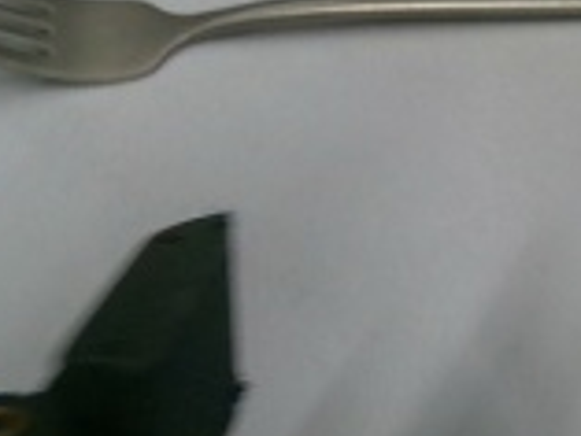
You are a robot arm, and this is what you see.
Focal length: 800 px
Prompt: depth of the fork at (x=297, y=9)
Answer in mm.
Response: 171

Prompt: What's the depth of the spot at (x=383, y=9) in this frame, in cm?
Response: 17.2

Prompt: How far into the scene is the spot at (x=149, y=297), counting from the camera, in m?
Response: 0.080

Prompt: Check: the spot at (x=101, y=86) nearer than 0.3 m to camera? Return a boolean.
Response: True

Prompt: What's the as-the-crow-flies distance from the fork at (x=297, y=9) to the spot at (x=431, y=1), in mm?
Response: 29

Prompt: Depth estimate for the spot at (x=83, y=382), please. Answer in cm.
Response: 6.9

